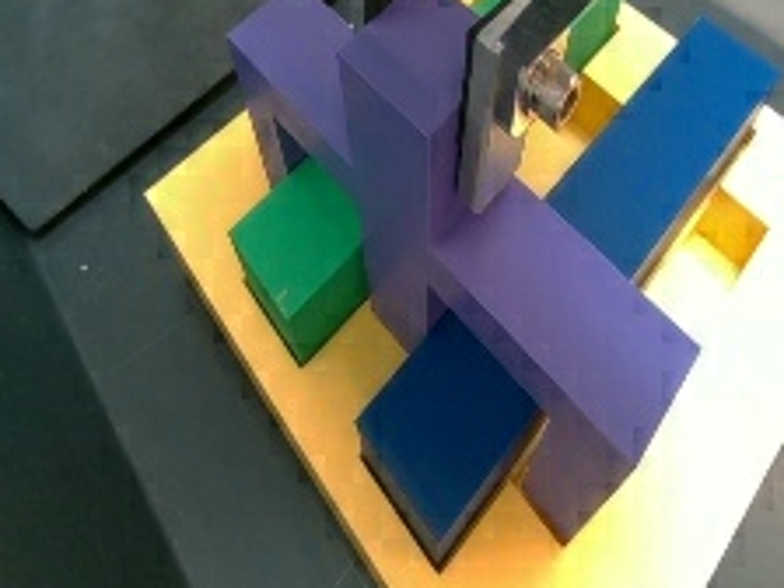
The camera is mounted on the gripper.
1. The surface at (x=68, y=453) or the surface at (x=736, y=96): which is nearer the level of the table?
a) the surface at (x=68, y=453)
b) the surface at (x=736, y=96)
a)
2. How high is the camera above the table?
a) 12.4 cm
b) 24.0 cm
b)
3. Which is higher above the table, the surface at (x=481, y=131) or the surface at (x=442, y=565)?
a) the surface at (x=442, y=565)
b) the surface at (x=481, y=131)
b)
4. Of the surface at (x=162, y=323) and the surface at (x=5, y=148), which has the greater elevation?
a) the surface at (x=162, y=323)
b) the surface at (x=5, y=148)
b)
